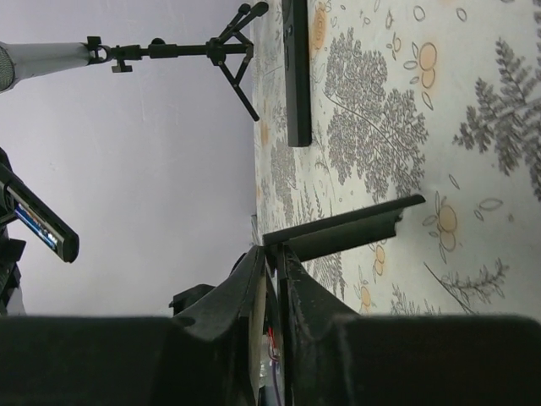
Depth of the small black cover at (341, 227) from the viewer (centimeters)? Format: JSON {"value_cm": 15.3}
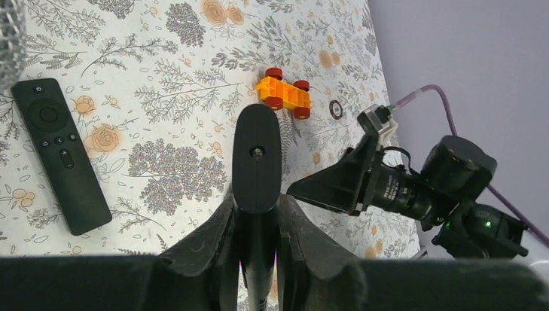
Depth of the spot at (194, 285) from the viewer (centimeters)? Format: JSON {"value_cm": 4.2}
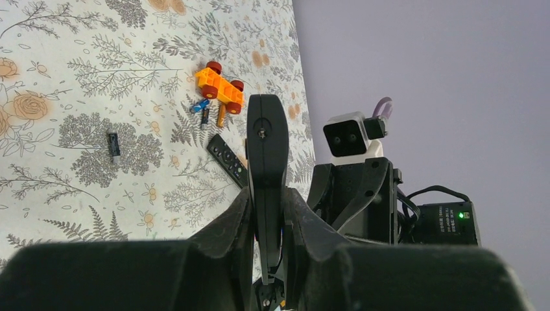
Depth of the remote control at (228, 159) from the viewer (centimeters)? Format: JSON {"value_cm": 51.3}
